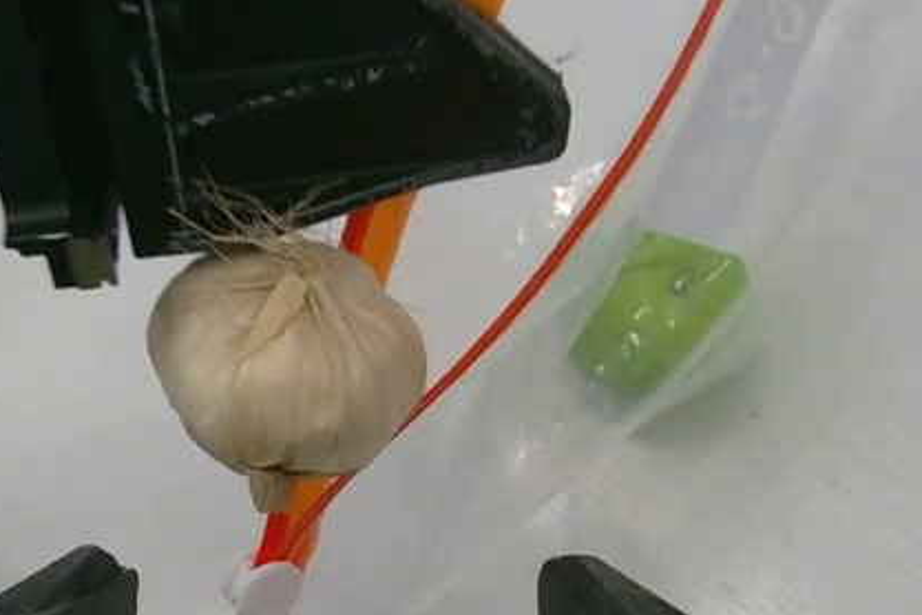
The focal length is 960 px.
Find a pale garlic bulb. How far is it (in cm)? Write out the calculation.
Position in the image: (288, 352)
Opposite edges: (191, 437), (376, 282)
Apparent span = sqrt((376 - 191)^2 + (437 - 282)^2) = 241 px
True span: about 4.7 cm
Depth = focal length * true span / apparent span = 960 * 4.7 / 241 = 18.7 cm
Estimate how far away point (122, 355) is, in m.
0.48
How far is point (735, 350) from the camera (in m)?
0.38
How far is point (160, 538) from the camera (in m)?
0.44
